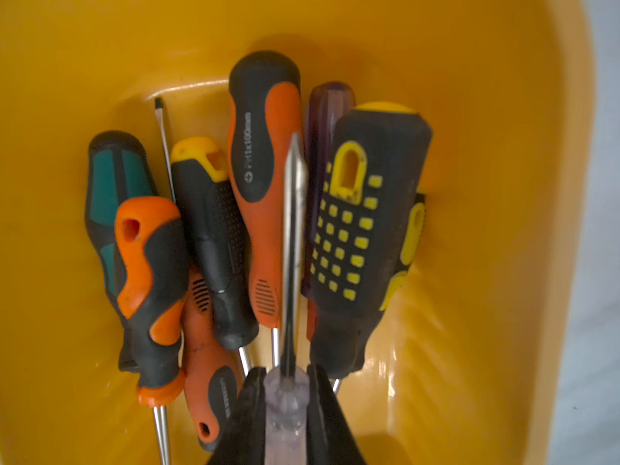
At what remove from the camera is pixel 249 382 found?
0.268 feet

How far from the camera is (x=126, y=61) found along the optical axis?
0.327 ft

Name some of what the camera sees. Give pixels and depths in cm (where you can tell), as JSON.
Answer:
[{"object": "yellow storage box", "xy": [25, 120], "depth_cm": 8.1}, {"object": "flat-blade screwdriver", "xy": [292, 241]}]

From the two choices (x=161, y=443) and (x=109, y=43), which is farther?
(x=161, y=443)

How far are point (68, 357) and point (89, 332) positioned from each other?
1.1cm

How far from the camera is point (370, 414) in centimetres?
17.0

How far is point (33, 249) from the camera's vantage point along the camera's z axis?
8.8 cm

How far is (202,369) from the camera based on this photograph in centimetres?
11.6

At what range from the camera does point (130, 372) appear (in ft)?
0.408

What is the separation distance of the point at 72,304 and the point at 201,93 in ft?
0.338

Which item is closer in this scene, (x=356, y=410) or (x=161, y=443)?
(x=161, y=443)

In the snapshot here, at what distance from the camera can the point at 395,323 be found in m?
0.162

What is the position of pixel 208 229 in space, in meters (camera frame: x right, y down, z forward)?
(-0.043, -0.001, 0.106)

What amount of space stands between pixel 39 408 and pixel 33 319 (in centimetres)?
3.2

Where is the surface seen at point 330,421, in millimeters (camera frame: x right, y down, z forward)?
(5, 46, 68)

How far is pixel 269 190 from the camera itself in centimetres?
9.8

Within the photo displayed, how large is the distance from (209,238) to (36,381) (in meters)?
0.080

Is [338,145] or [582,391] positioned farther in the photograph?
[582,391]
